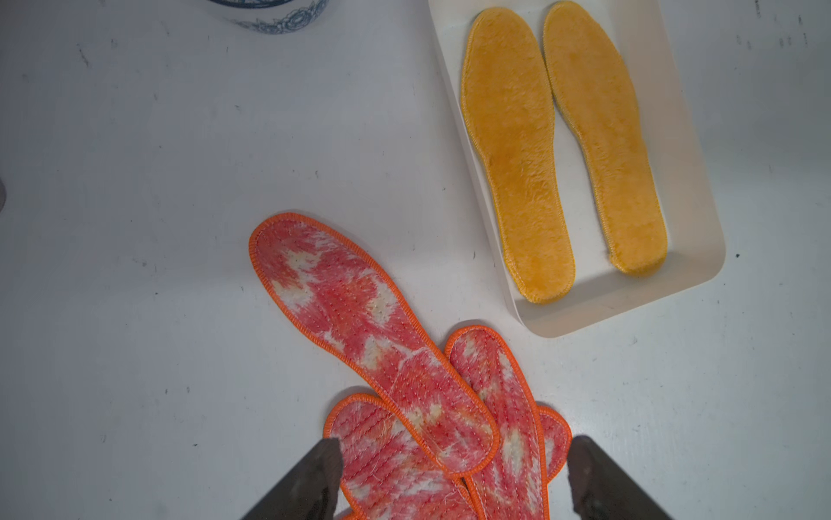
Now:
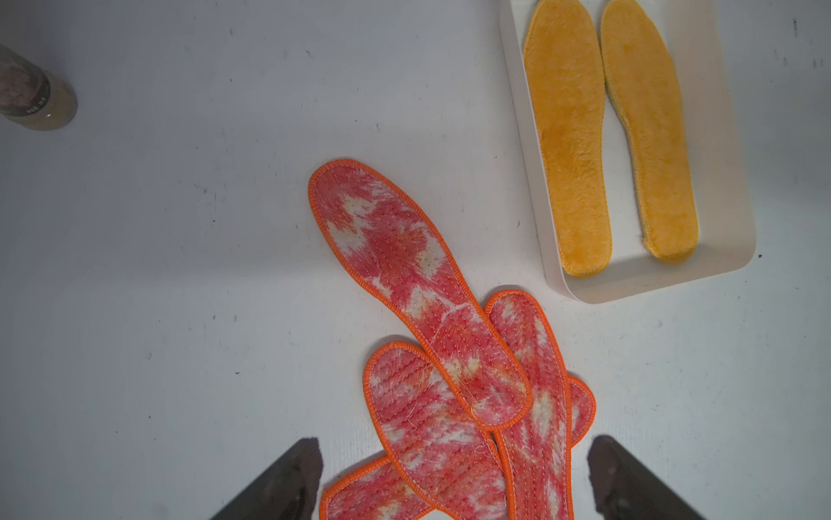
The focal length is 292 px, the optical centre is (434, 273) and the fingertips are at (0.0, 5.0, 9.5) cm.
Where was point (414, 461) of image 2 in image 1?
[383, 516]
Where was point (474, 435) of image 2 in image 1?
[443, 483]
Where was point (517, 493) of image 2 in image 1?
out of view
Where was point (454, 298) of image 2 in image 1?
[410, 344]
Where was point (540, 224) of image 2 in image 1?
[495, 254]
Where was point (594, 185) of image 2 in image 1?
[549, 206]
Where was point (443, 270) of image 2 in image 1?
[396, 316]
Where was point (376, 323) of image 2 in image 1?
[334, 376]
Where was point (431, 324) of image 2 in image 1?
[388, 373]
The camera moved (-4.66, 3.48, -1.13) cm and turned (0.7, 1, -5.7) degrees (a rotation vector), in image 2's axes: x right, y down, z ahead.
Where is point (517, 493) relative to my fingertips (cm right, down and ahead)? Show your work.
In image 1: out of view, so can't triangulate
Depth by eye ≈ 25.3 cm
Right of the camera ≈ 7.1 cm
Down from the camera ≈ 17.9 cm
Offset = (right, down, depth) − fingertips = (7.1, 17.9, 25.3) − (0.0, 5.0, 9.5) = (7.1, 12.9, 15.8) cm
Is that point where the fingertips would close? no
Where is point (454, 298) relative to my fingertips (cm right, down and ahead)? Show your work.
In image 1: (410, 344)
Lens distortion: small
With the camera's turn undone = (410, 344) rotated by (-0.7, -1, 5.7) degrees = (398, 345)
Parallax in x = 398 − 454 = -56 px
Pixels from centre = 398 − 434 = -36 px
Depth = (focal length × move right − pixels from centre × move ahead) / parallax = (292 × (-4.66) − (-36) × (-1.13)) / (-56) = (-1360.72 − 40.68) / (-56) = -1401.4 / (-56) = 25.0 cm
Right of the camera = (x − centre x) × depth / focal length = (454 − 434) × 25.0 / 292 = 1.7 cm
Down from the camera = (y − centre y) × depth / focal length = (298 − 273) × 25.0 / 292 = 2.1 cm
Offset = (right, down, depth) − fingertips = (1.7, 2.1, 25.0) − (0.0, 5.0, 9.5) = (1.7, -2.9, 15.5) cm
Is that point where the fingertips would close? no
